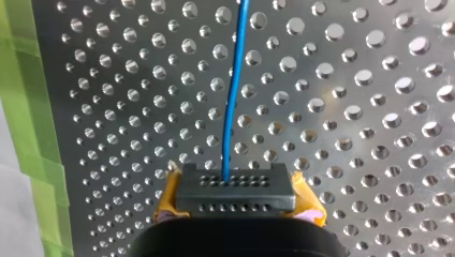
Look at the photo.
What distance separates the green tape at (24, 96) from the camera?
In camera coordinates, the green tape at (24, 96) has a depth of 25.7 cm.
